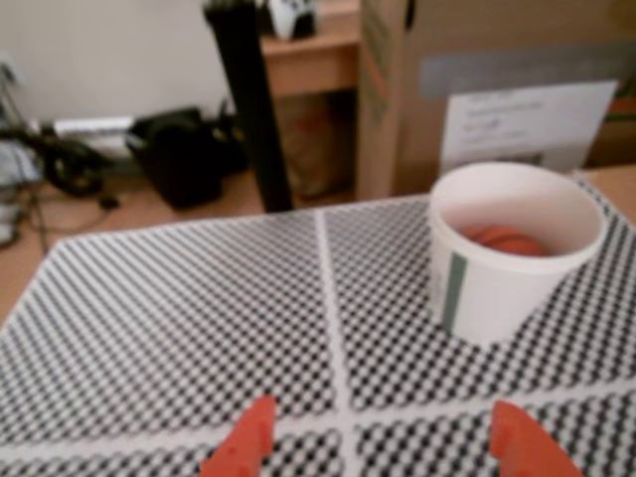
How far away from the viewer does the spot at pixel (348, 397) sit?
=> 21.8 cm
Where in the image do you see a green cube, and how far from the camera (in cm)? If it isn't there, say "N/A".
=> N/A
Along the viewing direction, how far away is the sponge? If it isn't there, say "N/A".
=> N/A
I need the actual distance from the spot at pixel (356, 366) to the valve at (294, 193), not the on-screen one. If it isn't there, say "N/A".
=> N/A
